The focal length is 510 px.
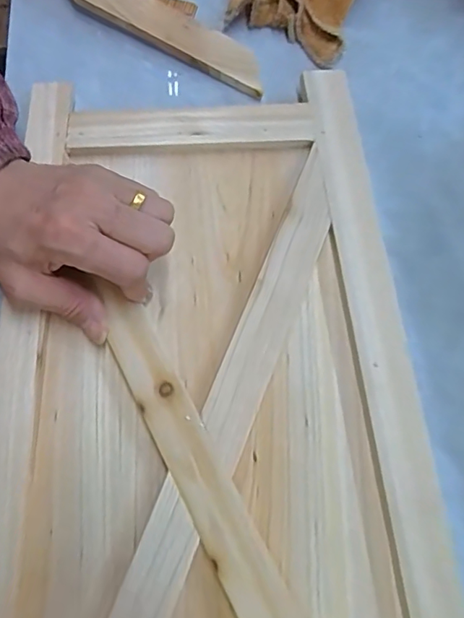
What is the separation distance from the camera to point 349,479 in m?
0.293

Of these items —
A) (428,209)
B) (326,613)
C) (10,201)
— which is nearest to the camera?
(10,201)

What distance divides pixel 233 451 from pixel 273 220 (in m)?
0.139

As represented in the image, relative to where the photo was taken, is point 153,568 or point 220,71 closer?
point 153,568

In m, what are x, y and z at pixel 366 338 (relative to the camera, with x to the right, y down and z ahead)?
(0.069, 0.013, 0.310)

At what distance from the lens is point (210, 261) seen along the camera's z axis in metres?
0.312

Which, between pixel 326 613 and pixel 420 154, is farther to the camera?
pixel 420 154

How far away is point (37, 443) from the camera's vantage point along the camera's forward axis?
272mm

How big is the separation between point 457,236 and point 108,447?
25.1 cm

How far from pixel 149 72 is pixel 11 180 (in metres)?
0.153

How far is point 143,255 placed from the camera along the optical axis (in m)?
0.261

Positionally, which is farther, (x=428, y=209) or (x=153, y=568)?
(x=428, y=209)

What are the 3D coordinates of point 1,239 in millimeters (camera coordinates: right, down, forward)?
(-120, -37, 245)

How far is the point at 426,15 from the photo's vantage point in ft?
1.268

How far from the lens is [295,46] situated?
0.370 metres

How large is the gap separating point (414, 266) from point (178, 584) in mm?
227

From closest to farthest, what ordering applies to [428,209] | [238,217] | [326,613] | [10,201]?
[10,201], [326,613], [238,217], [428,209]

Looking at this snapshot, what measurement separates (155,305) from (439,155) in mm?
210

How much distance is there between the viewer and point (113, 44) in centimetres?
35.5

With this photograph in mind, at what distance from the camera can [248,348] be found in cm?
29.9

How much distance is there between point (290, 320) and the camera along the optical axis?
309 millimetres

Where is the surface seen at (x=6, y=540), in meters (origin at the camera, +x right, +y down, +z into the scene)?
(-0.118, 0.118, 0.258)

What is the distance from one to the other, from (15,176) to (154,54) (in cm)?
16.0
